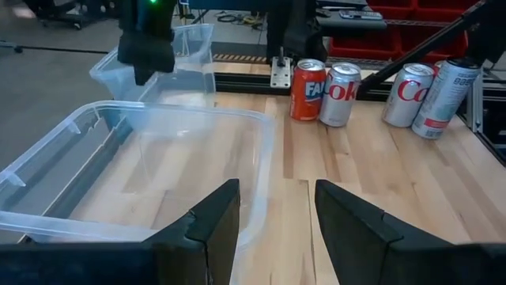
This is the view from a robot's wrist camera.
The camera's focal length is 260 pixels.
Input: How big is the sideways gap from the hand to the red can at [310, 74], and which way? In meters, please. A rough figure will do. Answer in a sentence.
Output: Centering the tool tip on the red can at [310, 74] calls for a sideways translation of 0.09m to the right.
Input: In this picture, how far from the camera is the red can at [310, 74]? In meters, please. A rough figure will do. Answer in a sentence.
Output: In camera coordinates, the red can at [310, 74] has a depth of 0.49m.
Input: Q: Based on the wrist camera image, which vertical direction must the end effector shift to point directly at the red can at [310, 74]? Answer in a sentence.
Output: For pointing at the red can at [310, 74], the required shift in the wrist image is up.
